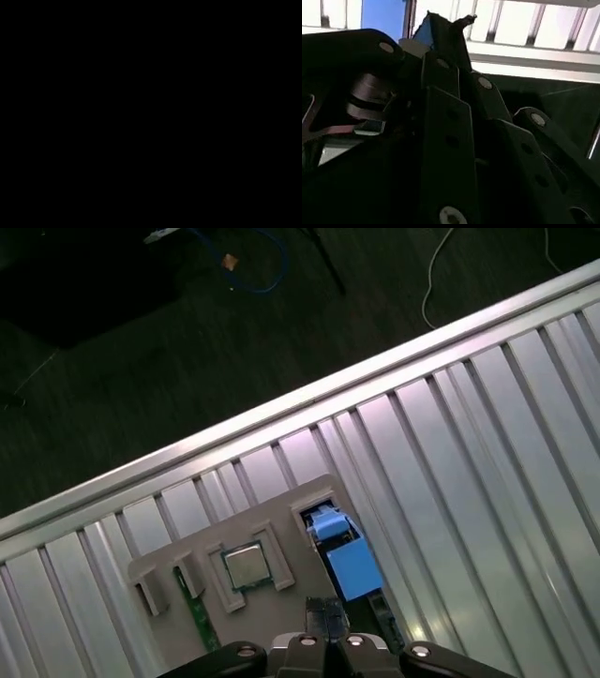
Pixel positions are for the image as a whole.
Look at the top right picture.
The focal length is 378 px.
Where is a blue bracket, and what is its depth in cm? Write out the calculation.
Position in the image: (386, 10)
Endpoints: (362, 13), (404, 18)
Size in pixels = sqrt((404 - 362)**2 + (18 - 13)**2) = 42 px
Real size ~ 2.0 cm
Depth = focal length * real size / size in pixels = 378 * 2.0 / 42 = 18.0 cm
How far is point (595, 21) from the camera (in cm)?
35.1
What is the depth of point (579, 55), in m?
0.370
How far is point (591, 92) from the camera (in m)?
1.414
